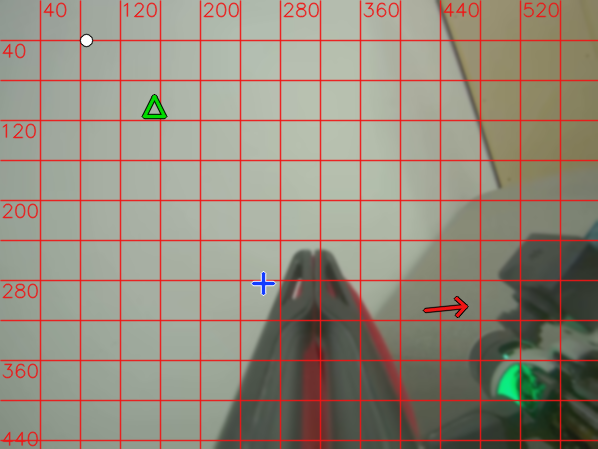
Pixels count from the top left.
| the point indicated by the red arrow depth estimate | 59.8 centimeters |
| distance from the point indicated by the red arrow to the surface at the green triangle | 68.6 centimeters |
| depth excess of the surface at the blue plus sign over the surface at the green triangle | 8.2 centimeters |
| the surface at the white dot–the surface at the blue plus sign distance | 48.1 centimeters |
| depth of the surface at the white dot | 44.9 centimeters |
